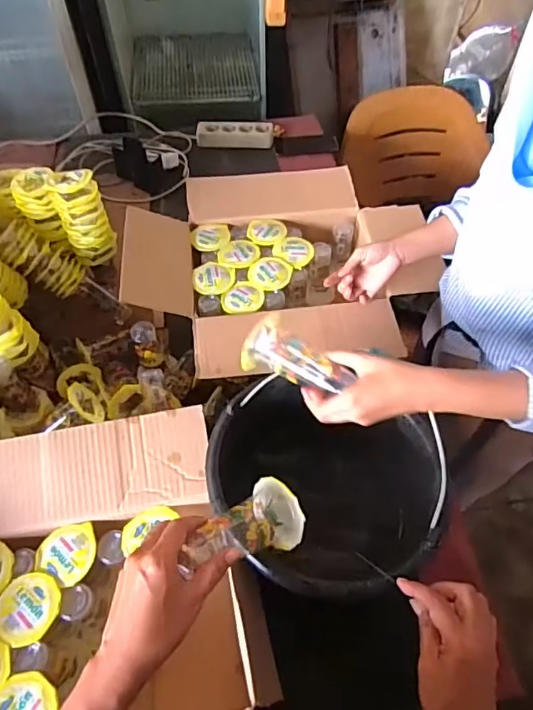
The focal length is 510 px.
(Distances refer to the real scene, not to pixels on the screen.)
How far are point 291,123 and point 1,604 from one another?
123.1cm

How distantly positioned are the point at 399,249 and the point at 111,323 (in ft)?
1.924

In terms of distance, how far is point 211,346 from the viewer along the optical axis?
82.2 centimetres

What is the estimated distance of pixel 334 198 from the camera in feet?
3.541

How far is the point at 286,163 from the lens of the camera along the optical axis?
51.55 inches

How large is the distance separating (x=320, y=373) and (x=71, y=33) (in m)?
1.170

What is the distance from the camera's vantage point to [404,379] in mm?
537

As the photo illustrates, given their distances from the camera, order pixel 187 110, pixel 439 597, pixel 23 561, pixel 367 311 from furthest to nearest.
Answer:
pixel 187 110 → pixel 367 311 → pixel 23 561 → pixel 439 597

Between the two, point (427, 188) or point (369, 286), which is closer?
point (369, 286)

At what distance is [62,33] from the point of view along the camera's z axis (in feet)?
4.083

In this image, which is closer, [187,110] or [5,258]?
[5,258]

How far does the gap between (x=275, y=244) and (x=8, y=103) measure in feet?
3.359

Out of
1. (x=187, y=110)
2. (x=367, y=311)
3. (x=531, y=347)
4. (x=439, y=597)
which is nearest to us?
(x=439, y=597)

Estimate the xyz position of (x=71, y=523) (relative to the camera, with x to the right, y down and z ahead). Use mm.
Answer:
(-246, 213, 647)

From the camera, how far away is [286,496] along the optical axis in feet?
1.737

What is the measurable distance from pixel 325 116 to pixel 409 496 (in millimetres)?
1593

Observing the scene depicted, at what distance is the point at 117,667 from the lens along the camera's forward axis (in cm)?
39.0

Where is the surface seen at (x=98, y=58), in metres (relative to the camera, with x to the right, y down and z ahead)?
(-0.426, -0.751, 1.298)

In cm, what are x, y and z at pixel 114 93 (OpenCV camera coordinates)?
(-40.3, -69.5, 136.2)

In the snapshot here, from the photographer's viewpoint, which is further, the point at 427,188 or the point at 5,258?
the point at 427,188

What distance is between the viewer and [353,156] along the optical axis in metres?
1.517

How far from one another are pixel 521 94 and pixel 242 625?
26.32 inches

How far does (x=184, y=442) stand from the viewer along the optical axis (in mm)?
683
